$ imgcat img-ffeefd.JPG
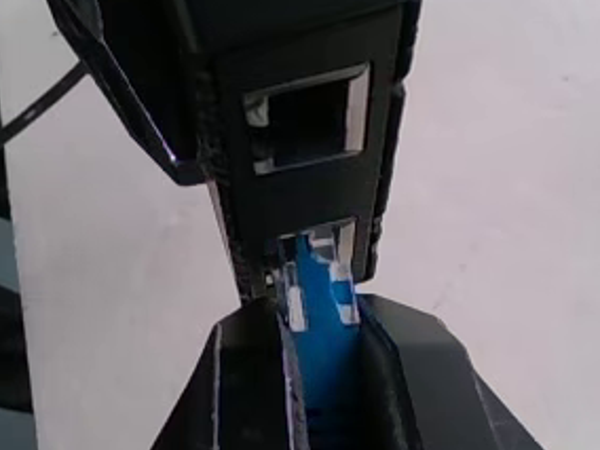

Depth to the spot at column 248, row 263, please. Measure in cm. about 9.7 cm
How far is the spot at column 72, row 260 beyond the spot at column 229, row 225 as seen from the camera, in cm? about 23.6 cm
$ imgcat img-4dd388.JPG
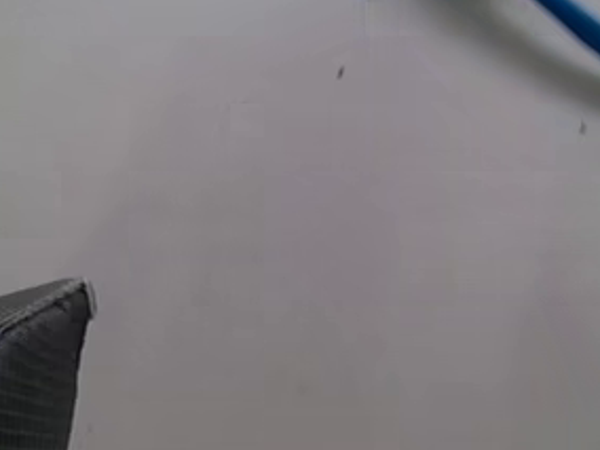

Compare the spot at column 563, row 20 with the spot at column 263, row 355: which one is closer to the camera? the spot at column 263, row 355
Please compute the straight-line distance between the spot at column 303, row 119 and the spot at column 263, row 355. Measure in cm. about 5.5 cm
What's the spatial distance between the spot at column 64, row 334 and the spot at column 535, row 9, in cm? about 13.8 cm
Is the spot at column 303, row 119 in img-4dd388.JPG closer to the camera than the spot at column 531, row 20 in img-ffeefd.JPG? yes
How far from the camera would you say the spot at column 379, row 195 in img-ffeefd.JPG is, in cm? about 9.4 cm
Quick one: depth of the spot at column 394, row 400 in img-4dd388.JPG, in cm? about 14.3 cm
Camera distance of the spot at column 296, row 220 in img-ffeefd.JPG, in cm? about 9.3 cm
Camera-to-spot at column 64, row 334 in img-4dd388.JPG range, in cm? about 9.2 cm
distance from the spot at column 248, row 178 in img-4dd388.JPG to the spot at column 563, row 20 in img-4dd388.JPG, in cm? about 7.6 cm
